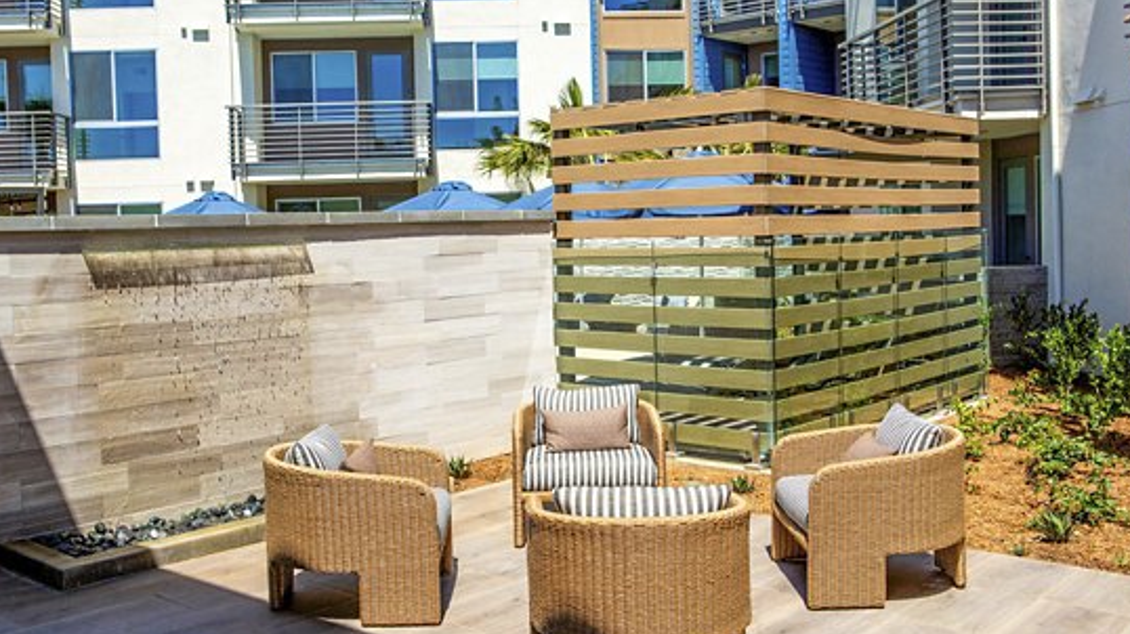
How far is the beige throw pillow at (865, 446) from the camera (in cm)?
598.4
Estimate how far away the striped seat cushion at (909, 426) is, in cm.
587.5
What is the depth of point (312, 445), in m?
5.871
